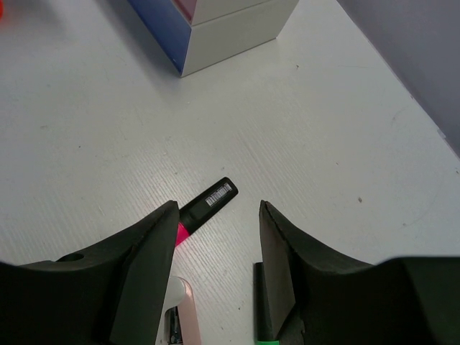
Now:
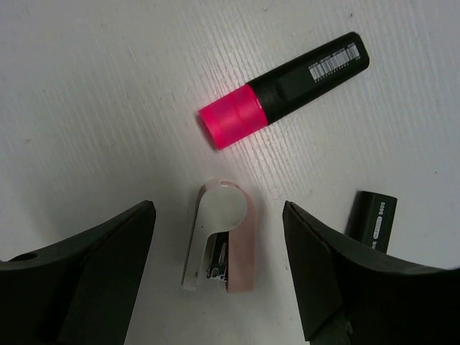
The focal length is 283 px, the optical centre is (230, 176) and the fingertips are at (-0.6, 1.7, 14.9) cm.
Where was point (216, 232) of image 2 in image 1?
[170, 308]
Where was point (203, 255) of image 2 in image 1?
[163, 330]
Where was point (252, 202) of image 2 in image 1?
[190, 285]
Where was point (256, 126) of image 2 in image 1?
[183, 237]
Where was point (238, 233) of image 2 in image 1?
[183, 307]
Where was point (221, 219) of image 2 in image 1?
[172, 297]
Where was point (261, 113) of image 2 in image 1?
[184, 230]
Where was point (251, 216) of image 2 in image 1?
[190, 295]
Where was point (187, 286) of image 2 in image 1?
out of view
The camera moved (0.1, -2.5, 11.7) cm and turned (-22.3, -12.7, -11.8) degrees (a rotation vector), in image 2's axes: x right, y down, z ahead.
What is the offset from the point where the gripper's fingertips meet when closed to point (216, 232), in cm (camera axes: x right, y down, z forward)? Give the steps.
In image 1: (170, 308)
Lens distortion: small
With the camera's turn undone = (170, 308) rotated by (22.3, 12.7, 11.8) degrees = (224, 181)
Disparity in y = 181 - 232 = -51 px
Pixels from centre = 181 - 176 = 5 px
Depth = (focal length * move down - pixels from centre * move ahead) / disparity = (283 * (-2.5) - 5 * 11.7) / (-51) = (-707.5 - 58.5) / (-51) = -766 / (-51) = 15.0 cm
Right of the camera = (x - centre x) * depth / focal length = (216 - 230) * 15.0 / 283 = -0.7 cm
Down from the camera = (y - centre y) * depth / focal length = (232 - 176) * 15.0 / 283 = 3.0 cm
From the fingertips = (right, down, depth) - fingertips = (-0.7, 3.0, 15.0) - (-0.6, 1.7, 14.9) = (-0.1, 1.3, 0.1) cm
Between the fingers? yes
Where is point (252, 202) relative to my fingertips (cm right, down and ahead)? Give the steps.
In image 1: (190, 285)
Lens distortion: small
With the camera's turn undone = (190, 285) rotated by (22.3, 12.7, 11.8) degrees = (245, 166)
Disparity in y = 166 - 202 = -36 px
Pixels from centre = 166 - 176 = -10 px
Depth = (focal length * move down - pixels from centre * move ahead) / disparity = (283 * (-2.5) - (-10) * 11.7) / (-36) = (-707.5 - (-117)) / (-36) = -590.5 / (-36) = 16.4 cm
Right of the camera = (x - centre x) * depth / focal length = (252 - 230) * 16.4 / 283 = 1.3 cm
Down from the camera = (y - centre y) * depth / focal length = (202 - 176) * 16.4 / 283 = 1.5 cm
From the fingertips = (right, down, depth) - fingertips = (1.3, 1.5, 16.4) - (-0.6, 1.7, 14.9) = (1.9, -0.2, 1.5) cm
Between the fingers? maybe
